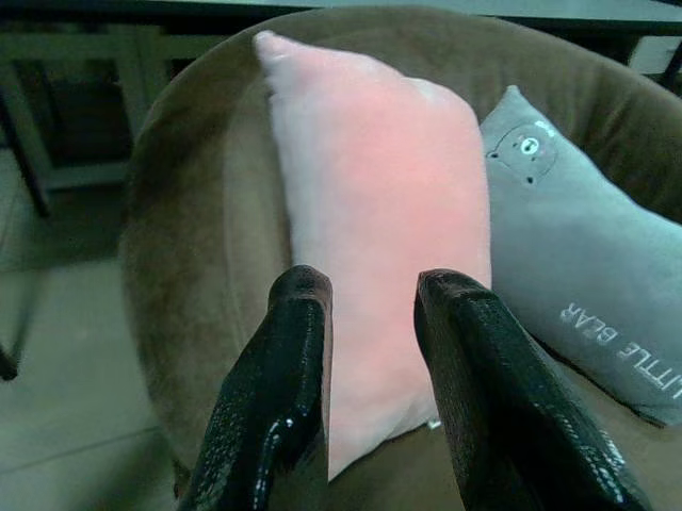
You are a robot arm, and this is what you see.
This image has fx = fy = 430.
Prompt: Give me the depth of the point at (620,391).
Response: about 19.4 inches

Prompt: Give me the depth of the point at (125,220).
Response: about 13.8 inches

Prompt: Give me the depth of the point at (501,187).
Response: about 20.3 inches

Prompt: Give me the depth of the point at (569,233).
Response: about 19.5 inches

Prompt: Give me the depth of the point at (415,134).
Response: about 15.9 inches

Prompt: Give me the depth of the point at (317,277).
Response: about 3.6 inches

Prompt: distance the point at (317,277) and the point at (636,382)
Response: about 20.9 inches

